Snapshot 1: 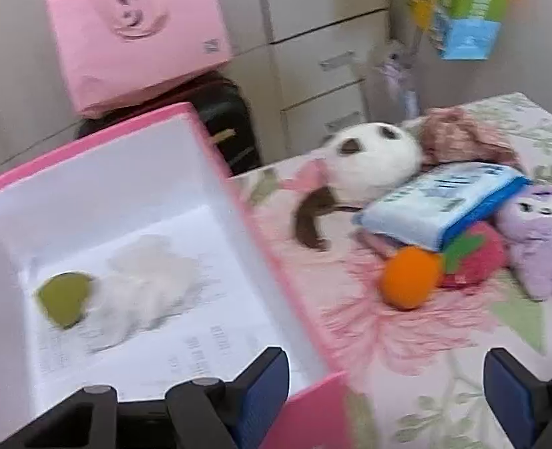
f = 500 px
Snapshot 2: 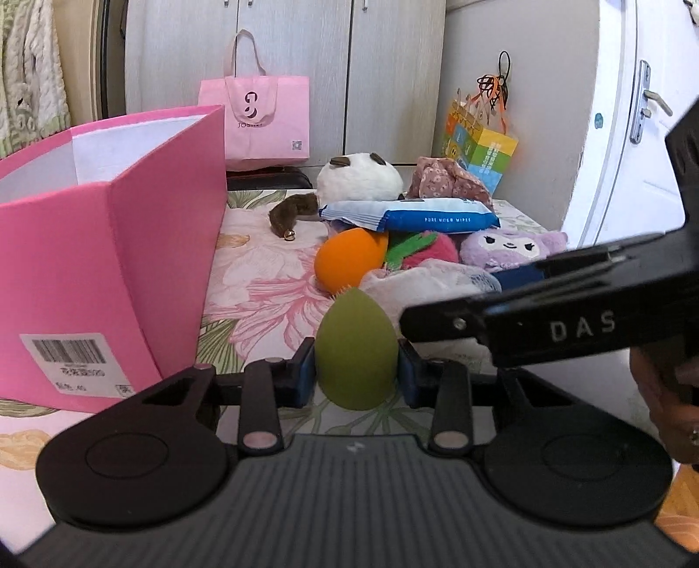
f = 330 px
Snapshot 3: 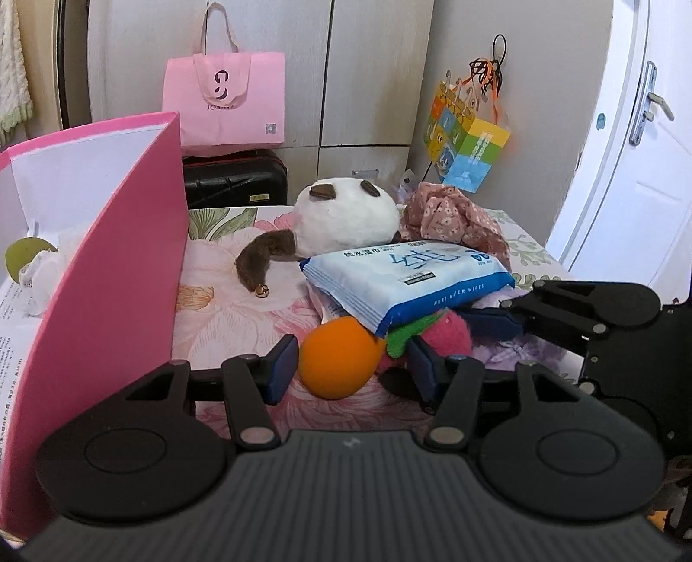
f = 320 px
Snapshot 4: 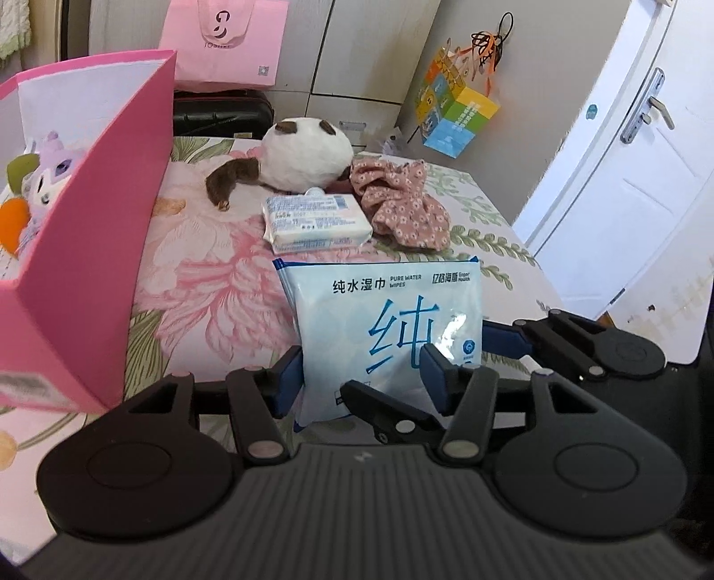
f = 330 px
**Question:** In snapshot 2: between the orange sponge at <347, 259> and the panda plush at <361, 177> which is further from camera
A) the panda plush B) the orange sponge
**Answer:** A) the panda plush

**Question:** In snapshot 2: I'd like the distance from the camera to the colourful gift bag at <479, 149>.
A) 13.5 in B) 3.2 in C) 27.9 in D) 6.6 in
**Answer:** C) 27.9 in

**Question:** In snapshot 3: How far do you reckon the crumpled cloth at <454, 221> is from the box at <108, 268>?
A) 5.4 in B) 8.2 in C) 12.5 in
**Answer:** B) 8.2 in

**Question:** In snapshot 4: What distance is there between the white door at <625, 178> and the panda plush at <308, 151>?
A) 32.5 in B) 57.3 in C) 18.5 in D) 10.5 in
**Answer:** A) 32.5 in

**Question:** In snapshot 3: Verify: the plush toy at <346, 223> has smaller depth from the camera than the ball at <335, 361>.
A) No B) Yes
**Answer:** A) No

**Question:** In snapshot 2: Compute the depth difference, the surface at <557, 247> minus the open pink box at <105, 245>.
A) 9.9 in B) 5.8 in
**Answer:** B) 5.8 in

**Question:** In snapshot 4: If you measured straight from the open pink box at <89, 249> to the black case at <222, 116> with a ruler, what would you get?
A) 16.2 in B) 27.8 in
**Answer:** B) 27.8 in

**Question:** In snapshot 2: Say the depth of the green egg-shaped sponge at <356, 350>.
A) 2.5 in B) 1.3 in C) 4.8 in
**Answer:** C) 4.8 in

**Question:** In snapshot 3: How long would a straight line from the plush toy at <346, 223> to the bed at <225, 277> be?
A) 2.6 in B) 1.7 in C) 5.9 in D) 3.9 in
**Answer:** D) 3.9 in

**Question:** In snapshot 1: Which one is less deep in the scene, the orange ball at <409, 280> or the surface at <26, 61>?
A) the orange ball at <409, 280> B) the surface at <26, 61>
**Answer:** A) the orange ball at <409, 280>

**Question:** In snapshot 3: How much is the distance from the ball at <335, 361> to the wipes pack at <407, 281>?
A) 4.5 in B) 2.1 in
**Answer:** B) 2.1 in

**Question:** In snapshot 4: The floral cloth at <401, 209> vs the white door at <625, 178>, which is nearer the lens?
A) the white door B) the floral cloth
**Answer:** B) the floral cloth

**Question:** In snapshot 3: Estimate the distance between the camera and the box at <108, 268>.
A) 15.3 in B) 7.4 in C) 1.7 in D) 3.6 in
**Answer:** D) 3.6 in

